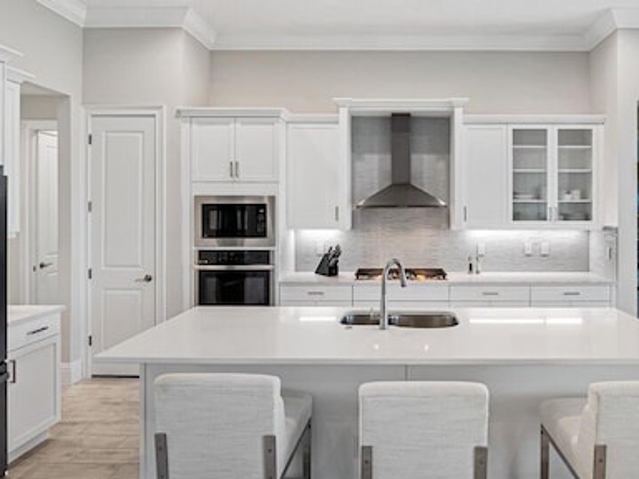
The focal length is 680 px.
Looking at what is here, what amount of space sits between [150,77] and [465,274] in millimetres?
3208

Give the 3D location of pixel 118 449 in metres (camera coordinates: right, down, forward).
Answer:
(-1.19, 1.24, 4.06)

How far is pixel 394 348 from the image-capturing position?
2915 millimetres

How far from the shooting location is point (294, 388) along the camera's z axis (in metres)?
3.15

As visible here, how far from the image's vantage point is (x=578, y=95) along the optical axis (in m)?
6.24

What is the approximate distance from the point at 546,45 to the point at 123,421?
4.77 m

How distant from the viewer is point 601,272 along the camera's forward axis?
595 cm

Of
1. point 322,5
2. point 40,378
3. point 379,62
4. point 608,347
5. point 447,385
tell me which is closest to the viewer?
point 447,385

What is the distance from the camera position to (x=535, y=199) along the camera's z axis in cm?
596

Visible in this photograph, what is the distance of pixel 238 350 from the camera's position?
287cm

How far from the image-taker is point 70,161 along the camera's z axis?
538 cm

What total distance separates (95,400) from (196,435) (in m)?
2.86

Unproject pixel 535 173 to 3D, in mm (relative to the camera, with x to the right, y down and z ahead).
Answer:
(1866, -578, 5950)

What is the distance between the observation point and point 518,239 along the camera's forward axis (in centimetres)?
626

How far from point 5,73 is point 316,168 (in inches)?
113

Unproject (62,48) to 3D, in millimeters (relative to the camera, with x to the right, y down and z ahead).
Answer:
(-1973, -1463, 5112)

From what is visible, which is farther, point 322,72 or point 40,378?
point 322,72

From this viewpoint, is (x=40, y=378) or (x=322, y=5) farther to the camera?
(x=322, y=5)

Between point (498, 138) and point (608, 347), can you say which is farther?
point (498, 138)

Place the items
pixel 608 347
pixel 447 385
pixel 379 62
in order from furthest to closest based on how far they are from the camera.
pixel 379 62 > pixel 608 347 > pixel 447 385

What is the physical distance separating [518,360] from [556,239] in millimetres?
3823

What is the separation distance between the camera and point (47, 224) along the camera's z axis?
6.54 m

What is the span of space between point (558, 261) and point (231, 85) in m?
3.39
